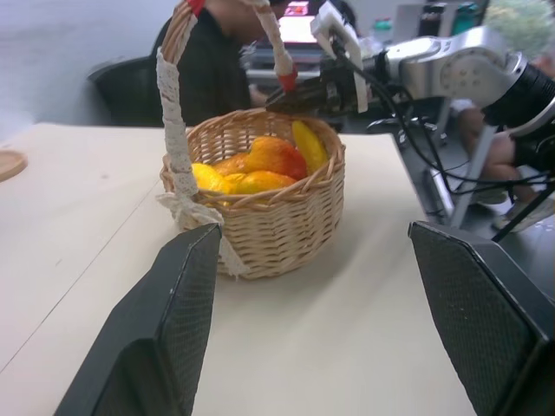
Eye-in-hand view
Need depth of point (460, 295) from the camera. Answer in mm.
74

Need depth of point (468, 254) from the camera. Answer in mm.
74

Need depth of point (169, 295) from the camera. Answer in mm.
64

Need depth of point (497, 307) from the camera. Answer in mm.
63

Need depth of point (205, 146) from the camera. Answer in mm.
455

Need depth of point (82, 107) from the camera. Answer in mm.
861

